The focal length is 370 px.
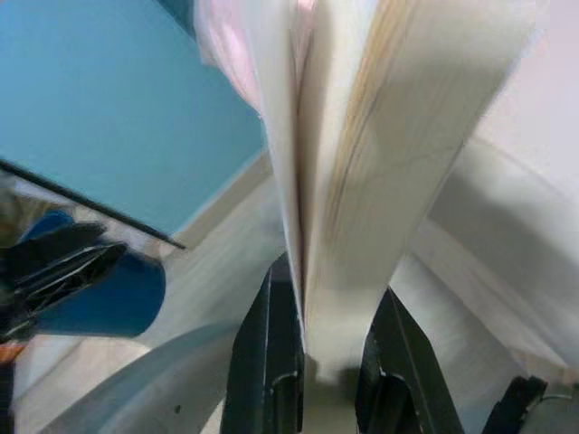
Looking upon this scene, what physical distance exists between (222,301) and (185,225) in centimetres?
21.2

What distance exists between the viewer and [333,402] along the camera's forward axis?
0.076 m

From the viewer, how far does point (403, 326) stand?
0.072 metres

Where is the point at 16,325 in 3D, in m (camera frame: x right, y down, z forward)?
(-0.169, 0.070, 0.229)

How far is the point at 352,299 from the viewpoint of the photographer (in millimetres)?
62

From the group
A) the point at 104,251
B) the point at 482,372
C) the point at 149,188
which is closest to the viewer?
the point at 104,251

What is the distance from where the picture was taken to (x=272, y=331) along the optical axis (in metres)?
0.067

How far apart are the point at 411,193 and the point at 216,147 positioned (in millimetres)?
817

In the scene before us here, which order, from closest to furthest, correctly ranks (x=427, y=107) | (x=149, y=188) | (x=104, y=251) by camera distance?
(x=427, y=107) < (x=104, y=251) < (x=149, y=188)

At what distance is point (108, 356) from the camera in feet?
3.419

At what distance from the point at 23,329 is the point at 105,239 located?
2.98 inches

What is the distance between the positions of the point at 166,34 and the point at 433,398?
0.733m

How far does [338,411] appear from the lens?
0.254ft

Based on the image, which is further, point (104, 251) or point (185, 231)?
point (185, 231)

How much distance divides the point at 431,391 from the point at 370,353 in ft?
0.038

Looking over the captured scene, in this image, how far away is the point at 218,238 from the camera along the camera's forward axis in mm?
1003

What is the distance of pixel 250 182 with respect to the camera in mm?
931

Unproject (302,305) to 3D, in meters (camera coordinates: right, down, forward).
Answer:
(0.002, 0.016, 0.063)

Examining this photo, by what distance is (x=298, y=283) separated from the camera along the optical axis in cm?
6.3

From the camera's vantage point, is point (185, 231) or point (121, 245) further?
point (185, 231)

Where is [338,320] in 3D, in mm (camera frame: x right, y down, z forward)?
(9, 19, 64)

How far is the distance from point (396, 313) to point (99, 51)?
0.725 meters
